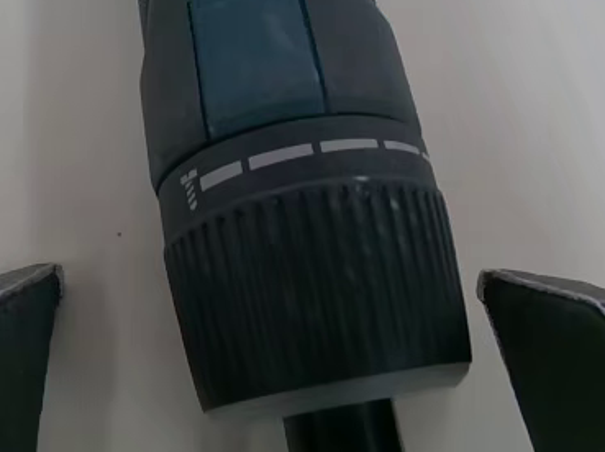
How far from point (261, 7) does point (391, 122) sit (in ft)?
0.08

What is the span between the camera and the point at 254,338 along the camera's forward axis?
8.1cm

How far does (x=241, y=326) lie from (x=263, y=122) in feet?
0.09

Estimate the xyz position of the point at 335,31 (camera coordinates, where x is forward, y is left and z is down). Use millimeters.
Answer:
(90, -4, -27)

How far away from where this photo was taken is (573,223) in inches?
4.65

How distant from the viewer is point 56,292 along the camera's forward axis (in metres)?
0.10

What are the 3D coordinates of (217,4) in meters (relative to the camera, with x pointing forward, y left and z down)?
(0.090, 0.012, -0.032)

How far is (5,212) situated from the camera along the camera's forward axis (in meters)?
0.10

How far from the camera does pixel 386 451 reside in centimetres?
8.6

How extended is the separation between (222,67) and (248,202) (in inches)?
0.79

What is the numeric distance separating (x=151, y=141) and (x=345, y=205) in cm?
3.1

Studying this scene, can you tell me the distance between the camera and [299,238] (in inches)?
3.17

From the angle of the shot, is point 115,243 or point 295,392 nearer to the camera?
point 295,392

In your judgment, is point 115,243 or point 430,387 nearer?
point 430,387

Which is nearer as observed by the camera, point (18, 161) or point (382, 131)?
point (382, 131)

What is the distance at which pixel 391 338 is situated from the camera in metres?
0.08

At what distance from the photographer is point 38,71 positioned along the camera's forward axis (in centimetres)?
11.4

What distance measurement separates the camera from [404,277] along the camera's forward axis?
3.27 inches

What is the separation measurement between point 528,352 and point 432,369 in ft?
0.06

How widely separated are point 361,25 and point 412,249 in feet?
0.11

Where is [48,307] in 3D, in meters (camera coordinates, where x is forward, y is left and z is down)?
(0.096, 0.039, 0.013)
